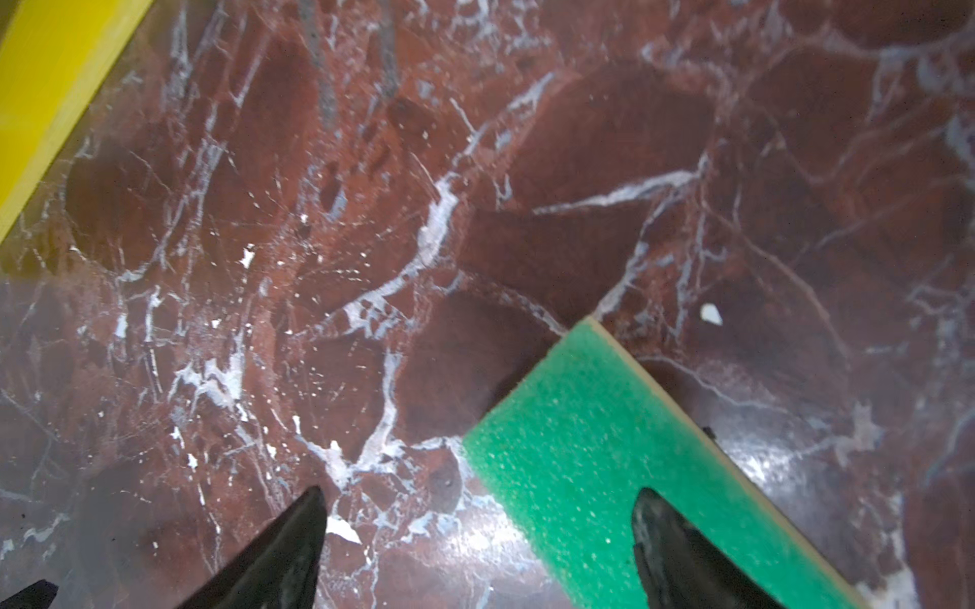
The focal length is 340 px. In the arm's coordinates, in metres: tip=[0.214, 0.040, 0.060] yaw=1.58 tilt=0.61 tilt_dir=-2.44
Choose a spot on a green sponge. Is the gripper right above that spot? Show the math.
Green sponge: at (587, 436)
Going straight down, the gripper lands at: (517, 452)
Gap right in the picture ≈ 0.025 m
Gap up in the picture ≈ 0.010 m
Picture right, in the arm's axes = (cos(yaw), sin(yaw)) = (cos(1.58), sin(1.58)) = (-0.009, 1.000)
Picture up, in the arm's axes = (-sin(yaw), cos(yaw)) = (-1.000, -0.009)
Move = gap right * picture right + gap up * picture up = 0.025 * (-0.009, 1.000) + 0.010 * (-1.000, -0.009) = (-0.010, 0.025) m
Goal = tip + move = (0.214, 0.040) + (-0.010, 0.025) = (0.204, 0.065) m
Distance to move = sqrt((-0.010)^2 + 0.025^2) = 0.027 m
Lined up (within 0.02 m)? 0.027 >= 0.02, so no
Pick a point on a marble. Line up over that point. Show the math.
Marble: at (347, 195)
Going straight down, the gripper lands at: (517, 452)
Gap right in the picture ≈ -0.099 m
Gap up in the picture ≈ 0.104 m
Picture right, in the arm's axes = (cos(yaw), sin(yaw)) = (cos(1.58), sin(1.58)) = (-0.009, 1.000)
Picture up, in the arm's axes = (-sin(yaw), cos(yaw)) = (-1.000, -0.009)
Move = gap right * picture right + gap up * picture up = -0.099 * (-0.009, 1.000) + 0.104 * (-1.000, -0.009) = (-0.103, -0.100) m
Goal = tip + move = (0.214, 0.040) + (-0.103, -0.100) = (0.111, -0.060) m
Distance to move = sqrt((-0.103)^2 + (-0.100)^2) = 0.144 m
Lined up before the move (within 0.02 m)? 0.144 >= 0.02, so no
